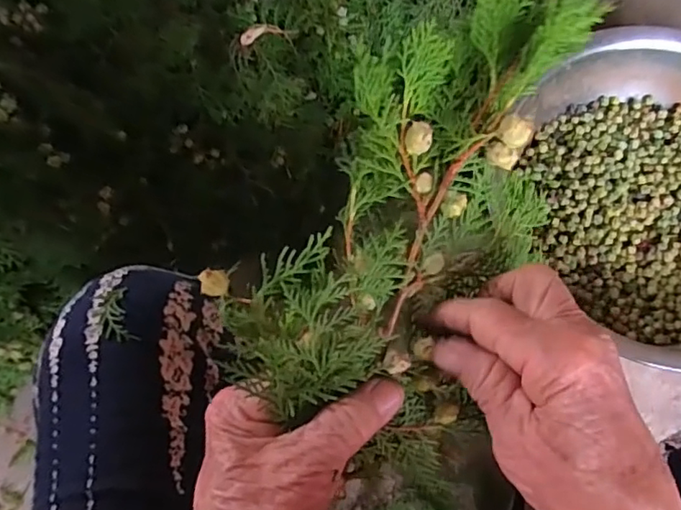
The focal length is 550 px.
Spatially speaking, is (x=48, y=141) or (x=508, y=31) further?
(x=48, y=141)

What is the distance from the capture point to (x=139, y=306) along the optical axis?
1.134 feet

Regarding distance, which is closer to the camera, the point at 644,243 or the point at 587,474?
the point at 587,474

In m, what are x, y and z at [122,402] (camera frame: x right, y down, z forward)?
(-0.122, 0.084, 0.334)

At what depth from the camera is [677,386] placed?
672 mm

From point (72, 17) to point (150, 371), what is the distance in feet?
1.79

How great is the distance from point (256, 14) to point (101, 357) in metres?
0.55

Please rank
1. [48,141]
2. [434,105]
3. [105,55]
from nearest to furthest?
[434,105]
[48,141]
[105,55]

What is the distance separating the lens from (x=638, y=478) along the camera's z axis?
7.32 inches

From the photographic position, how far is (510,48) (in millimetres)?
251

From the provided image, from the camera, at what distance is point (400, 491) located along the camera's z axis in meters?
0.68

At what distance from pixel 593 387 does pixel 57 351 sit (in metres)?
0.29

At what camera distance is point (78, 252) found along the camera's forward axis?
783 millimetres

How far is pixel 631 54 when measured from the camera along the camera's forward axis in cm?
71.2

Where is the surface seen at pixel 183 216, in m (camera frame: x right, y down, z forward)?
(-0.212, -0.053, 0.795)

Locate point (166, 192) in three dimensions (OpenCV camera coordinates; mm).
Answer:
(-230, -85, 779)

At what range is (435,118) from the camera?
259mm

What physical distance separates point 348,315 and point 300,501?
0.253ft

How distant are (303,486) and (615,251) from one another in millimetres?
614

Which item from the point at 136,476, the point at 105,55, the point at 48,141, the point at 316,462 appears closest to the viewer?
the point at 316,462

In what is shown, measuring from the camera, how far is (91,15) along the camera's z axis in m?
0.70

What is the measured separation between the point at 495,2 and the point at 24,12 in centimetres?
65.9

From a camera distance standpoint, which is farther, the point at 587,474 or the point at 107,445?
the point at 107,445
